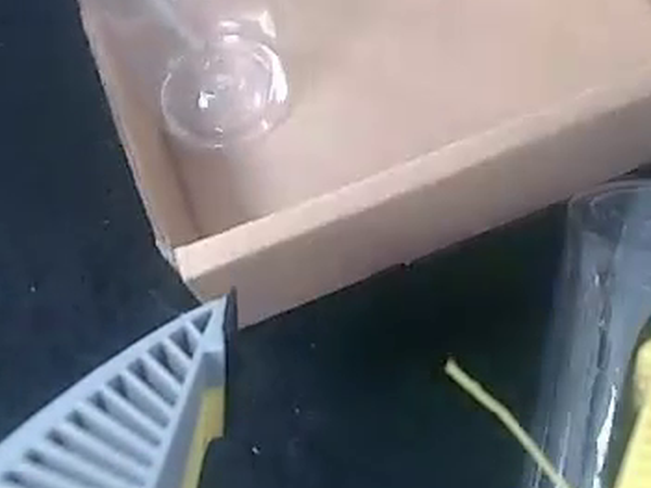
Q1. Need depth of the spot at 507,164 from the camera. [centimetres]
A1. 18.4 cm

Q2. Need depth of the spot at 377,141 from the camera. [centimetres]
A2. 23.9 cm

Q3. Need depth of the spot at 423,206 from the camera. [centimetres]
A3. 18.9 cm

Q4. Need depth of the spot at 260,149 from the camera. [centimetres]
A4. 24.0 cm

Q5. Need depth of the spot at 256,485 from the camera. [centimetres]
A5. 21.1 cm

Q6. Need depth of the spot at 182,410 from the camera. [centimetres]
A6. 10.5 cm

